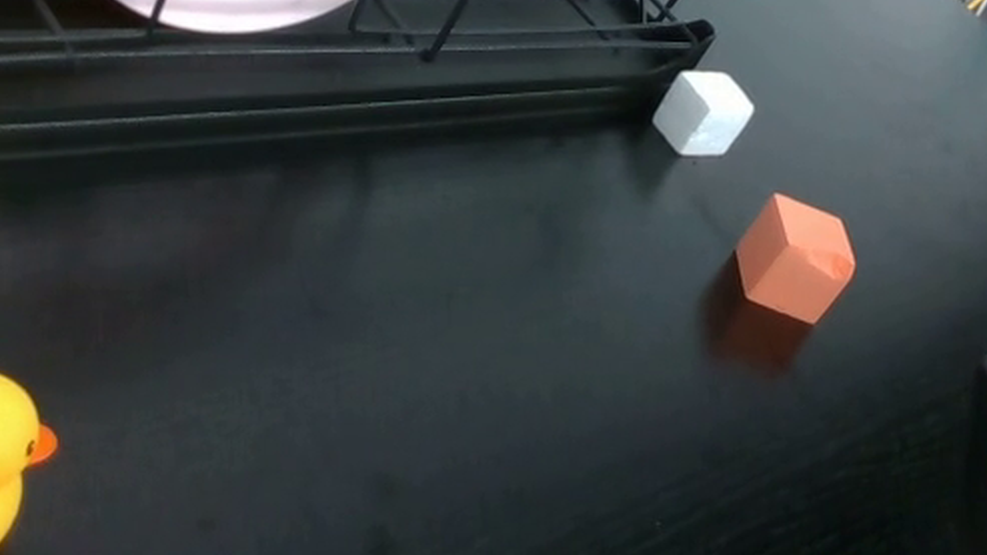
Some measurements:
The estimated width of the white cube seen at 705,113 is 0.043 m.
